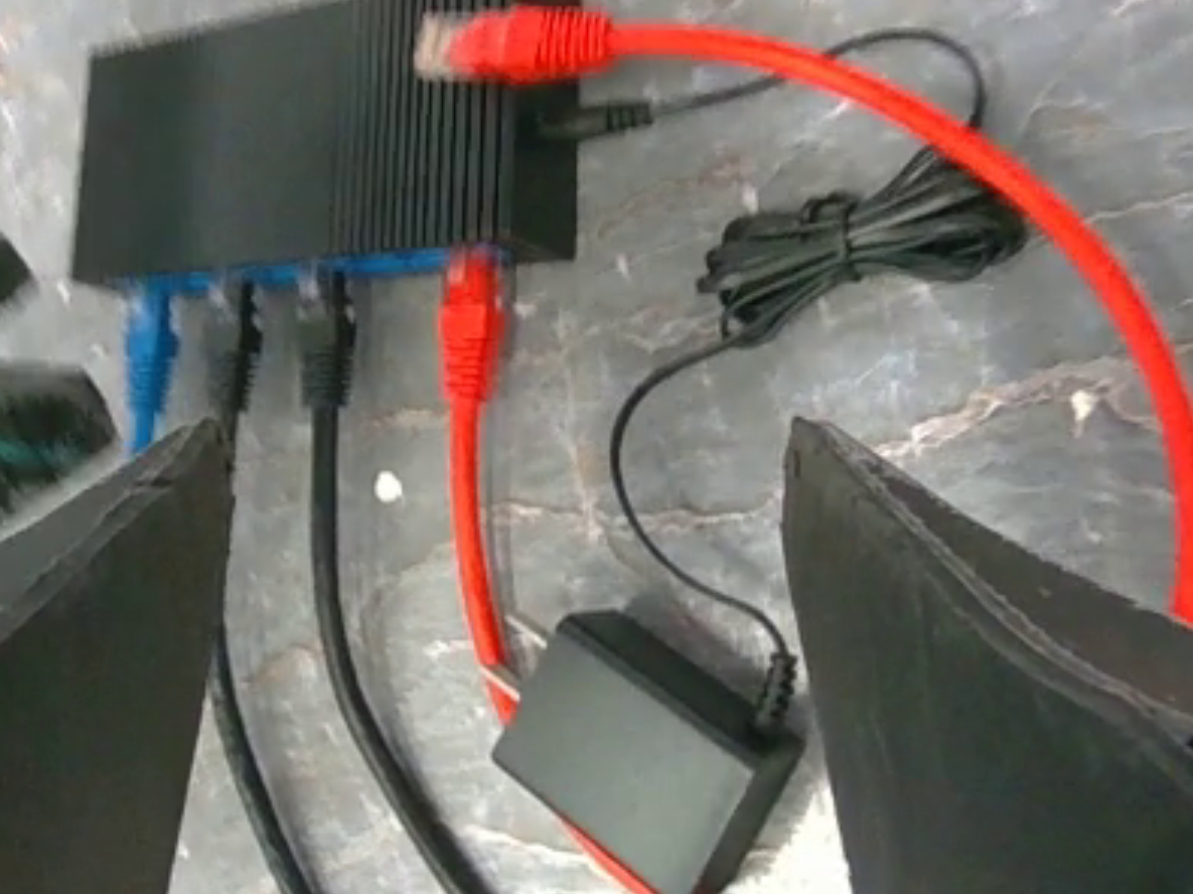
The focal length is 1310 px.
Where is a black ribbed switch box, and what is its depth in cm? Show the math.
Pixel: (279, 152)
Edge pixels: (319, 4), (332, 257)
Apparent size = sqrt((332 - 319)^2 + (257 - 4)^2) = 253 px
True size ≈ 6.4 cm
Depth = focal length * true size / apparent size = 1310 * 6.4 / 253 = 33.1 cm
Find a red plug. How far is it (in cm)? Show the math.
Pixel: (517, 46)
Edge pixels: (418, 45), (611, 45)
Apparent size = 611 - 418 = 193 px
True size ≈ 4.3 cm
Depth = focal length * true size / apparent size = 1310 * 4.3 / 193 = 29.2 cm
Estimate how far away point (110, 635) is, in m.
0.10
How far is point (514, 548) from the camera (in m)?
0.29
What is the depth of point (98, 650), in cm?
10.2
